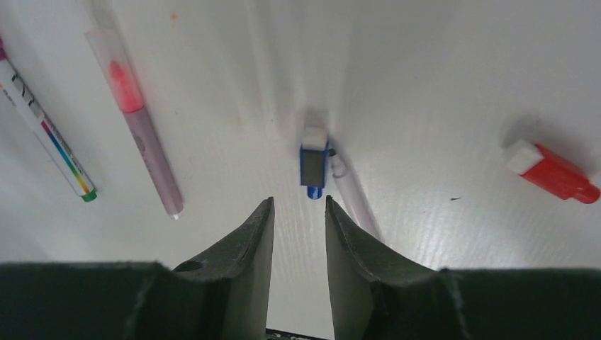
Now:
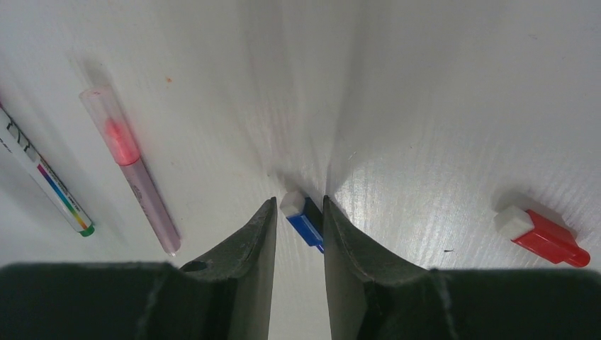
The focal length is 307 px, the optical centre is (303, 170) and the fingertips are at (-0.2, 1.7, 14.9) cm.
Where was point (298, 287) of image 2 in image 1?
[302, 252]
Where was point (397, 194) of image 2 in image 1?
[402, 132]
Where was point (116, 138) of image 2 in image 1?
[120, 83]
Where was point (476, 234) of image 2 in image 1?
[484, 175]
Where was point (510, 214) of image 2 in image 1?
[518, 147]
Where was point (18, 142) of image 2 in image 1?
[23, 95]
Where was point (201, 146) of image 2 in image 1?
[205, 91]
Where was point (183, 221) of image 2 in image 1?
[186, 180]
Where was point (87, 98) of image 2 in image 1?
[92, 37]
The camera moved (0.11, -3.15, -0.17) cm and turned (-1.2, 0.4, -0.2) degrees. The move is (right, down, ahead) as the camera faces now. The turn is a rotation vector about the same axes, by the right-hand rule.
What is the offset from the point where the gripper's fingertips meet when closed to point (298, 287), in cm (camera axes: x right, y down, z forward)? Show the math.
Same point in image 1: (302, 252)
Lens distortion: small
Corrected for the turn = (302, 252) rotated by (1.2, -0.4, 0.2) degrees = (300, 245)
Shift in y = 245 - 287 = -42 px
Pixels from centre = 245 - 170 = 75 px
Depth = (focal length * move down - pixels from centre * move ahead) / shift = (307 * (-3.15) - 75 * (-0.17)) / (-42) = (-967.05 - (-12.75)) / (-42) = -954.3 / (-42) = 22.7 cm
Right of the camera = (x - centre x) * depth / focal length = (298 - 303) * 22.7 / 307 = -0.4 cm
Down from the camera = (y - centre y) * depth / focal length = (287 - 170) * 22.7 / 307 = 8.7 cm
From the fingertips = (right, down, depth) - fingertips = (-0.4, 8.7, 22.7) - (-0.2, 1.7, 14.9) = (-0.2, 7.0, 7.8) cm
Is that point where the fingertips would close? no
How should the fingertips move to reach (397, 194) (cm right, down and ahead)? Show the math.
Same point in image 1: (402, 132)
Lens distortion: small
Corrected for the turn = (402, 132) rotated by (1.2, -0.4, 0.2) degrees = (400, 126)
Shift in y = 126 - 194 = -68 px
Pixels from centre = 126 - 170 = -44 px
Depth = (focal length * move down - pixels from centre * move ahead) / shift = (307 * (-3.15) - (-44) * (-0.17)) / (-68) = (-967.05 - 7.48) / (-68) = -974.53 / (-68) = 14.3 cm
Right of the camera = (x - centre x) * depth / focal length = (397 - 303) * 14.3 / 307 = 4.4 cm
Down from the camera = (y - centre y) * depth / focal length = (194 - 170) * 14.3 / 307 = 1.1 cm
From the fingertips = (right, down, depth) - fingertips = (4.4, 1.1, 14.3) - (-0.2, 1.7, 14.9) = (4.6, -0.6, -0.6) cm
Is that point where the fingertips would close? maybe
